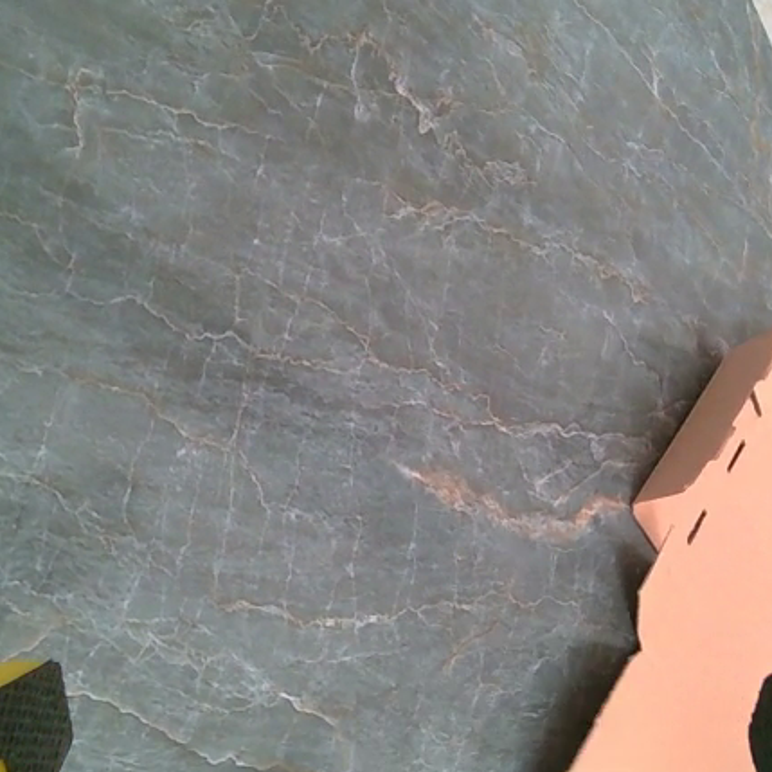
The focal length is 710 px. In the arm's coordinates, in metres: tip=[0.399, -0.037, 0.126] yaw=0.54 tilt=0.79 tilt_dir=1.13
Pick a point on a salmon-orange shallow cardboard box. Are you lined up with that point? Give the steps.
Salmon-orange shallow cardboard box: pixel (756, 511)
Going straight down, the gripper lands at: (132, 557)
Error right in the picture ≈ 0.316 m
Error up in the picture ≈ -0.020 m, ignoring height (the point only appears above the landing spot because of the viewpoint)
Picture right, in the arm's axes = (cos(yaw), sin(yaw)) = (cos(0.54), sin(0.54)) = (0.858, 0.514)
Picture up, in the arm's axes = (-sin(yaw), cos(yaw)) = (-0.514, 0.858)
Move = error right × picture right + error up × picture up = 0.316 × (0.858, 0.514) + (-0.020) × (-0.514, 0.858) = (0.281, 0.145) m
Goal = tip + move = (0.399, -0.037) + (0.281, 0.145) = (0.680, 0.108) m
Length of the move = √(0.281² + 0.145²) = 0.316 m
Lined up (within 0.02 m)? 0.316 ≥ 0.02, so no
